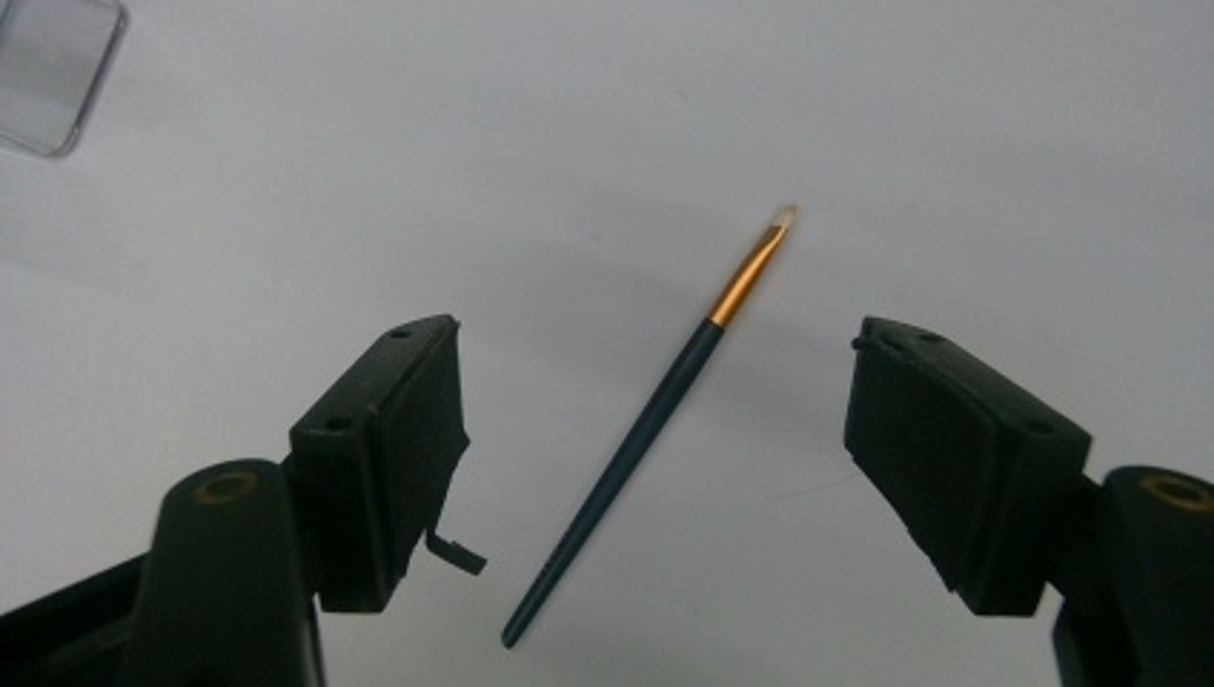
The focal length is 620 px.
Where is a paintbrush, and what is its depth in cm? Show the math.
Position in the image: (651, 422)
Opposite edges: (502, 643), (793, 207)
Size in the image = sqrt((793 - 502)^2 + (643 - 207)^2) = 524 px
Physical size: about 15.6 cm
Depth = focal length * physical size / size in the image = 620 * 15.6 / 524 = 18.5 cm
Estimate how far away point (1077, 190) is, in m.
0.188
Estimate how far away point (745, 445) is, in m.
0.183
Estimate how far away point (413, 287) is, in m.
0.195
